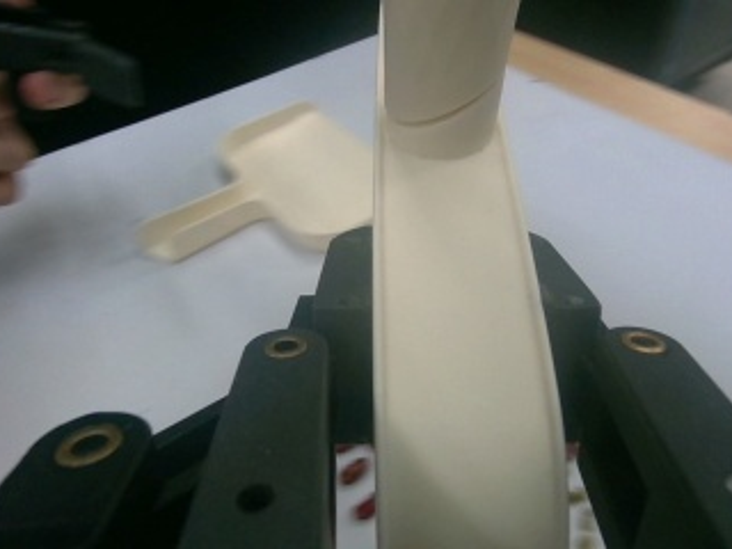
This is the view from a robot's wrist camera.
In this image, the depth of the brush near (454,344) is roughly 7 cm.
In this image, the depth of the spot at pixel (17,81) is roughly 28 cm.
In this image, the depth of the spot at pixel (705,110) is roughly 42 cm.
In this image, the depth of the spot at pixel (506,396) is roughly 7 cm.
